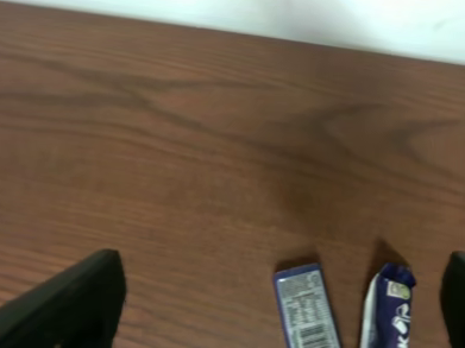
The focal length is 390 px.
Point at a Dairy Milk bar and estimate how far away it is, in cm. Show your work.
Location: (389, 307)
Edges: (364, 303), (411, 308)
Size in the image = √((411 − 364)² + (308 − 303)²) = 47 px
True size ≈ 3.5 cm
Depth = focal length × true size / size in the image = 390 × 3.5 / 47 = 29.0 cm
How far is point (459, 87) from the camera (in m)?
0.404
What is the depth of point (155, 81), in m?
0.415
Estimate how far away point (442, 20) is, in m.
0.412
